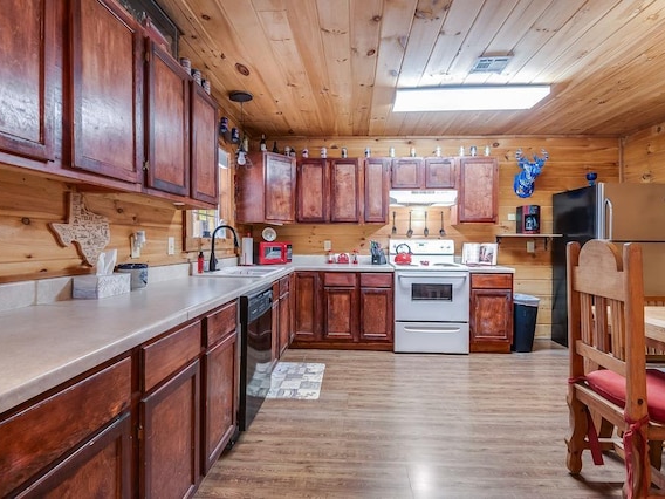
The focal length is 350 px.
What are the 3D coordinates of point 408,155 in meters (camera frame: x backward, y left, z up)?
(-4.31, -0.92, 1.15)

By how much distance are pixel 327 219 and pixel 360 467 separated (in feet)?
8.94

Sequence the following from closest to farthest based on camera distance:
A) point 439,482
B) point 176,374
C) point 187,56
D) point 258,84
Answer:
point 176,374 < point 439,482 < point 187,56 < point 258,84

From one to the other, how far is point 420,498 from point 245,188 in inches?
124

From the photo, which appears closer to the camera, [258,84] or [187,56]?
[187,56]

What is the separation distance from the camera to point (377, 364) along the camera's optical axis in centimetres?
335

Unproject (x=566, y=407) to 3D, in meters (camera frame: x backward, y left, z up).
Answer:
(-2.50, -1.64, -1.11)

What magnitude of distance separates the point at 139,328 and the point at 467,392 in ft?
8.16

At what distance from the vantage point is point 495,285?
3714 millimetres

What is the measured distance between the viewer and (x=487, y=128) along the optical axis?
4003mm

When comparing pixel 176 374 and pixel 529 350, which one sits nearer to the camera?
pixel 176 374

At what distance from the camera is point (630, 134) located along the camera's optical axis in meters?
4.11

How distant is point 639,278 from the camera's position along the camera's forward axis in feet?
4.29

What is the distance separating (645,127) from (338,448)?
4605 mm

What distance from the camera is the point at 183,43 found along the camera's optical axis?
2.29 m

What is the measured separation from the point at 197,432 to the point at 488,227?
387cm

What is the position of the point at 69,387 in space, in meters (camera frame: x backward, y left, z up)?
(-0.78, 0.59, -0.31)

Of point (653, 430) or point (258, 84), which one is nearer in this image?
point (653, 430)

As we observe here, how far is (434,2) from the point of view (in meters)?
1.90

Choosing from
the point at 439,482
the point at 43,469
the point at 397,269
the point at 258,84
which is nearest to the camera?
the point at 43,469

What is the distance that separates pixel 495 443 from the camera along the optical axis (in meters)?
2.04

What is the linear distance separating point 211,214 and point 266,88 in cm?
120

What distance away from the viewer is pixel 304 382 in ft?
9.50
